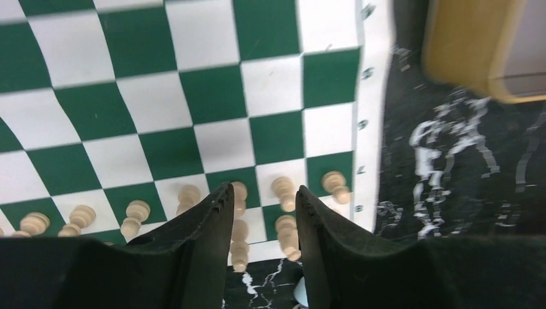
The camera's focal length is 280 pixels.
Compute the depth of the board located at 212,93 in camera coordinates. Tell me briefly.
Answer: Approximately 174mm.
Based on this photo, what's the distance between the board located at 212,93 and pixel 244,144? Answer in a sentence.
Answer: That's roughly 41mm.
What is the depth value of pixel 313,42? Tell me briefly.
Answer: Maybe 168mm.
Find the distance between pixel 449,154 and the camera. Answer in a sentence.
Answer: The depth is 218mm.
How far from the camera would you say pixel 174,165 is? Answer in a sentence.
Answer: That's 196mm.
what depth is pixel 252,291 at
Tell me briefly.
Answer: 265mm.
